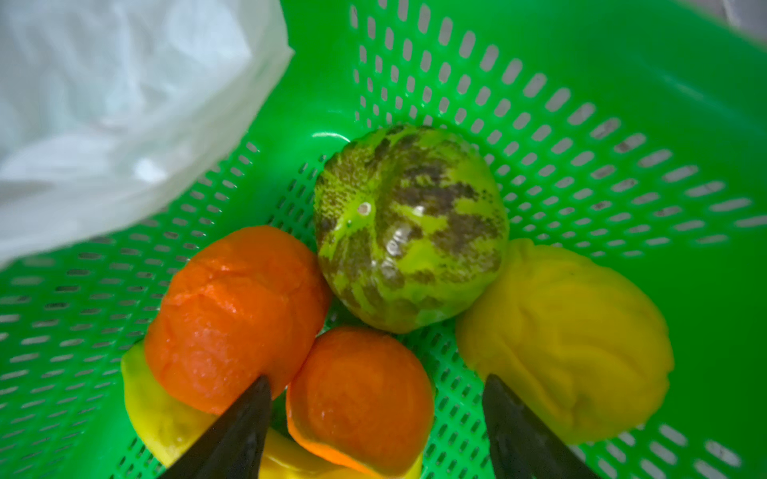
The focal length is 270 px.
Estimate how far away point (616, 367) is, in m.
0.082
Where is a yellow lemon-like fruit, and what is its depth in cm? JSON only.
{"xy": [568, 348], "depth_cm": 8.5}
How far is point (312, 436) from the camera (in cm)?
9.4
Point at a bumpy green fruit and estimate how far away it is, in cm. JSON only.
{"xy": [410, 224], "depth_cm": 8.0}
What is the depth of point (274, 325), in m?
0.097
